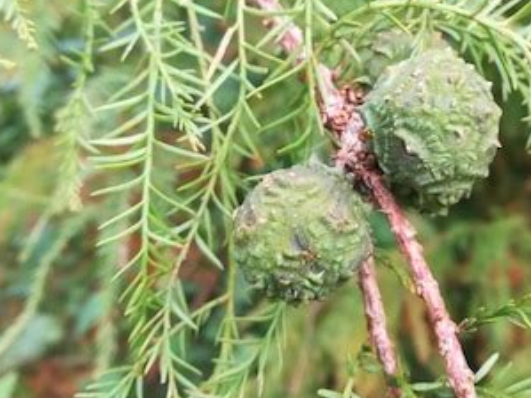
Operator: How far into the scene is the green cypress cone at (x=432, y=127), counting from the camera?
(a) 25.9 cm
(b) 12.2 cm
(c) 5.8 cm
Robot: a
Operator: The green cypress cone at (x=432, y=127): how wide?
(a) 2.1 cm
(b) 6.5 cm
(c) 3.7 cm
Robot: a
